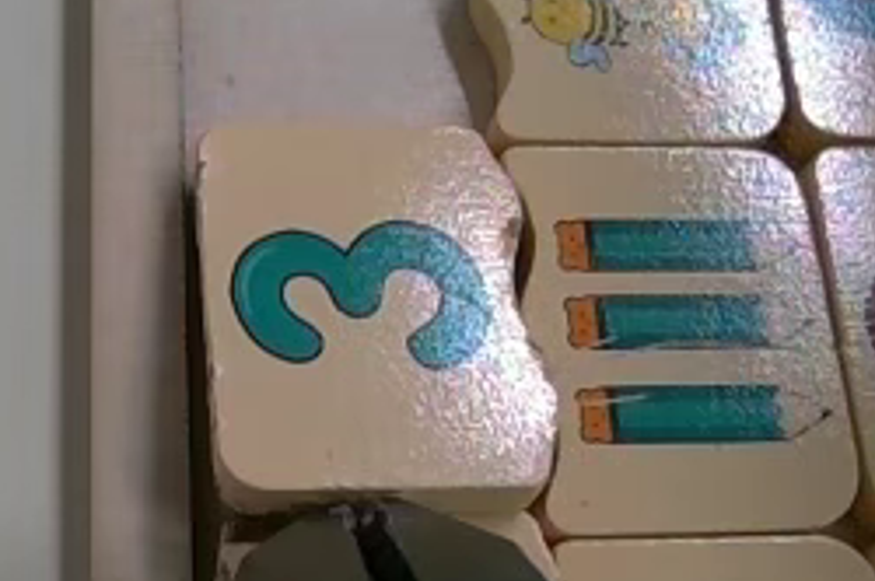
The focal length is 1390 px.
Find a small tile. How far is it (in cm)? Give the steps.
Location: (379, 372)
Opposite edges: (204, 318), (519, 318)
Size in the image = 519 - 204 = 315 px
Actual size: about 2.6 cm
Distance from the camera = focal length * actual size / size in the image = 1390 * 2.6 / 315 = 11.5 cm
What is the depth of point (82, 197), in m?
0.123
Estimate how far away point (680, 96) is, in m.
0.126
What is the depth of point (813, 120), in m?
0.126
